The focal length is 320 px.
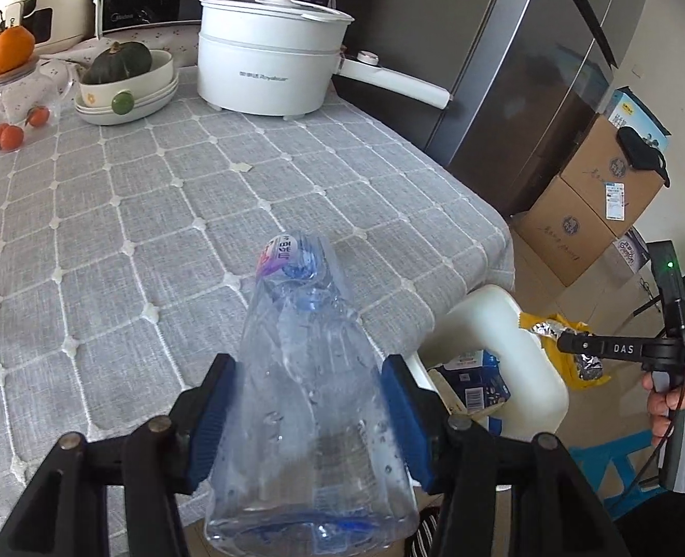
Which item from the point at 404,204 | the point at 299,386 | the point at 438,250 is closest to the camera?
the point at 299,386

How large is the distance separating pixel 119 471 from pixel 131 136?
42.2cm

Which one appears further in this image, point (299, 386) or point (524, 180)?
point (524, 180)

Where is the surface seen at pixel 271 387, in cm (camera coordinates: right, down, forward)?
(-2.3, 3.6, 9.9)

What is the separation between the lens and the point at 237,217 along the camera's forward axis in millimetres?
290

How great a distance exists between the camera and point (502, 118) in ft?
1.845

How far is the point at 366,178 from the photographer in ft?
1.286

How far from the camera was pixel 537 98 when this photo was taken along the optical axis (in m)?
0.564

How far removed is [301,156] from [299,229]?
0.135m

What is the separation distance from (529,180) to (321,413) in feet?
3.776

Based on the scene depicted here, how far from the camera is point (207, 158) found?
13.05 inches

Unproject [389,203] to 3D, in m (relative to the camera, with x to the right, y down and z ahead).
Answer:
(0.057, -0.090, 0.373)

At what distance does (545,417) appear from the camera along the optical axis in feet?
1.175

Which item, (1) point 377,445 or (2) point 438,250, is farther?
(2) point 438,250

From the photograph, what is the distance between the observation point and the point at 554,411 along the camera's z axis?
13.79 inches

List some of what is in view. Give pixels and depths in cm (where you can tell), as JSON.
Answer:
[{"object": "grey fridge", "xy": [503, 59], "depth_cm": 41.8}, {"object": "white electric pot", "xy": [270, 59], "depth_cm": 33.8}, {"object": "wrapper", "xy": [555, 331], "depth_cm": 27.9}, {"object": "grey checked tablecloth", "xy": [114, 246], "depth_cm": 22.4}, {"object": "clear crumpled plastic bottle", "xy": [306, 396]}, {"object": "bin", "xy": [524, 365], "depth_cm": 41.7}]

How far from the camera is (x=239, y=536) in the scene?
6.0 centimetres

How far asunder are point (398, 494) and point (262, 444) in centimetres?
4.1
